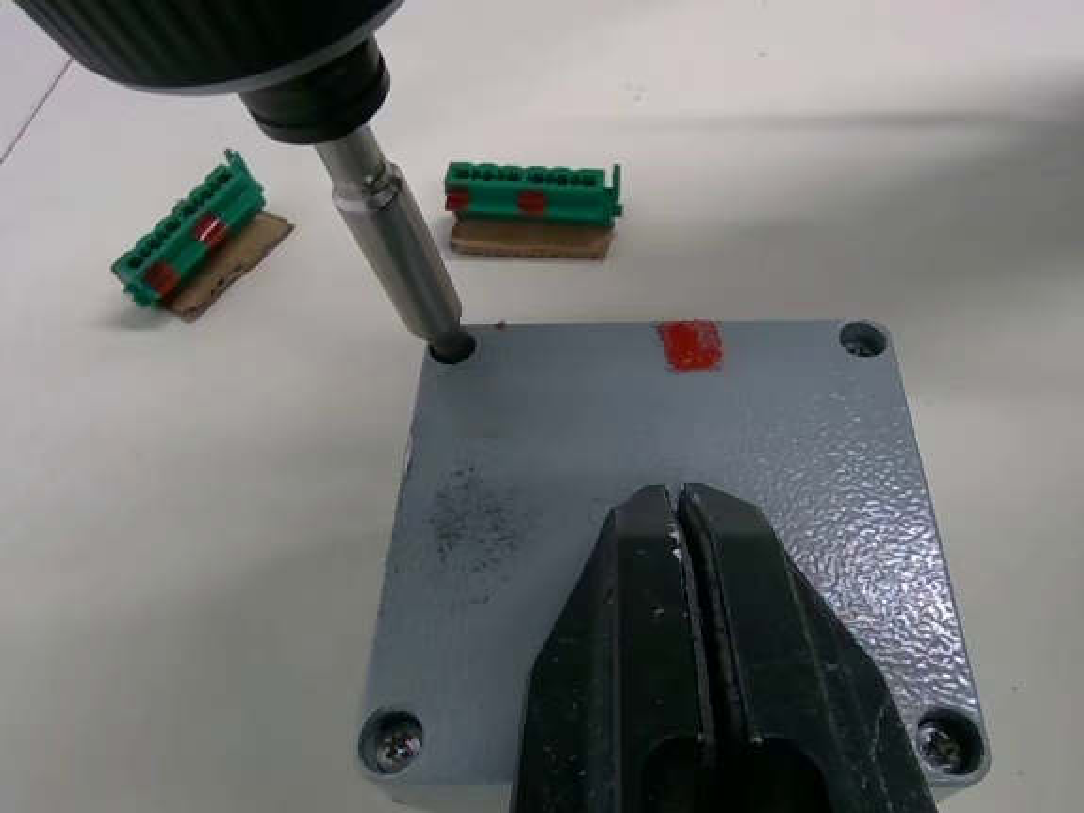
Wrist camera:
If detections are sorted by top-left-origin y in descending order, which comes first, the screw at pixel (400, 734) or the small green terminal block at pixel (170, 255)?
A: the screw
B: the small green terminal block

A

Suppose you list the objects from nearest to farthest relative to the camera. Is the small green terminal block at pixel (170, 255) listed later than the screw at pixel (400, 734)?
A: yes
B: no

A

In a NumPy image array indexed as img[row, col] with row 0 at the top, is the row index of the screw at pixel (400, 734) smaller than that of the small green terminal block at pixel (170, 255)?
A: yes
B: no

B

If x runs from the photo's left edge rightward, is the small green terminal block at pixel (170, 255)'s x minus the screw at pixel (400, 734)'s x negative?
A: no
B: yes

B

In a nearest-first ordering of the small green terminal block at pixel (170, 255) and the screw at pixel (400, 734) by distance from the camera, would placing the screw at pixel (400, 734) second be wrong or correct?
A: wrong
B: correct

A

With x increasing rightward in the image, would sorting the list [the small green terminal block at pixel (170, 255), the screw at pixel (400, 734)] by descending x leave it unchanged?
A: yes
B: no

B

